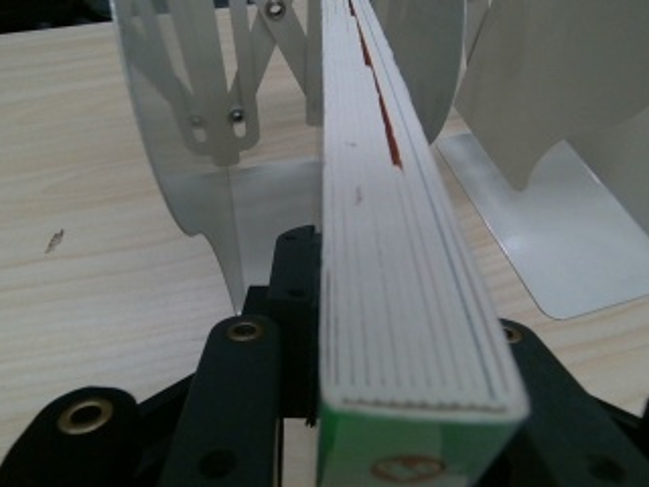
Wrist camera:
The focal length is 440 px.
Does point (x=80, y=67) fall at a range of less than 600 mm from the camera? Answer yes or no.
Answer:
Yes.
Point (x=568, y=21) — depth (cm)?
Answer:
18.5 cm.
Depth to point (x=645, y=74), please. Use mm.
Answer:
158 mm.
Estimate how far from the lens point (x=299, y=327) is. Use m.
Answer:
0.083 m.
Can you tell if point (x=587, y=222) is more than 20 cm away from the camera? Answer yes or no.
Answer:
Yes.
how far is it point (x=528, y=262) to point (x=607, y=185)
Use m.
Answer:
0.083 m.
